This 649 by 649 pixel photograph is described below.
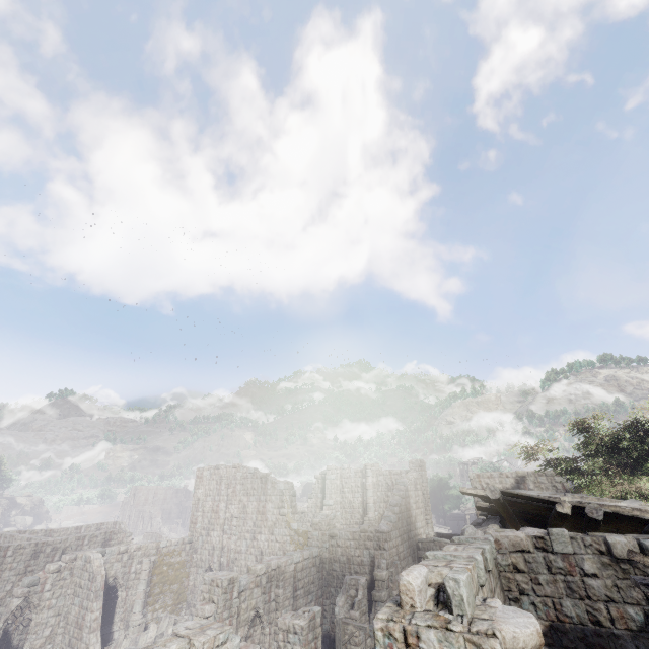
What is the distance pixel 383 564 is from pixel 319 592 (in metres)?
5.23

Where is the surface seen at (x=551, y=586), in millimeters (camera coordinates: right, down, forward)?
(5088, 5885, 7285)

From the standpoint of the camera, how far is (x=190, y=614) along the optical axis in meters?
28.0

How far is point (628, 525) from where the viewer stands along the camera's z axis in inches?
328

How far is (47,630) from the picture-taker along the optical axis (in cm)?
2066

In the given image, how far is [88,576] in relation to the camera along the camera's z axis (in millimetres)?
21734

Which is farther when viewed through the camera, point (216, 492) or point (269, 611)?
point (216, 492)

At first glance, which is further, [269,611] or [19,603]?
[19,603]

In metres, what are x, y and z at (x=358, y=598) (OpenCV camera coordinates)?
(1.77, 14.30, 16.92)

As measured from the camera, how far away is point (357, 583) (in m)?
17.8

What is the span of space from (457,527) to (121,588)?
222ft

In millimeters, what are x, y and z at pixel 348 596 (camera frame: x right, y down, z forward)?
(1294, 14788, 17625)

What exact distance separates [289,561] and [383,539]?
21.3 feet

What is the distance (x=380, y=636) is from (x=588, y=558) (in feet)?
21.7

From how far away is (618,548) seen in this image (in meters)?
6.98

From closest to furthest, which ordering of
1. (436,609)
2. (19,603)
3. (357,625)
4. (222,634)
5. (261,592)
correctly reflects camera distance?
(436,609)
(222,634)
(357,625)
(261,592)
(19,603)

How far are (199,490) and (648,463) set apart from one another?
112ft

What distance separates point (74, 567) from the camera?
22453 mm

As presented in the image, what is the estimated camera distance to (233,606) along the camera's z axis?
1611 centimetres

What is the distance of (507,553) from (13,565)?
32.3m

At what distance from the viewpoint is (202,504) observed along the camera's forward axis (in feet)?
104

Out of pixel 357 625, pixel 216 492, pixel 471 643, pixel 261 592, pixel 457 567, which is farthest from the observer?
pixel 216 492

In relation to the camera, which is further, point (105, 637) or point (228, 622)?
point (105, 637)
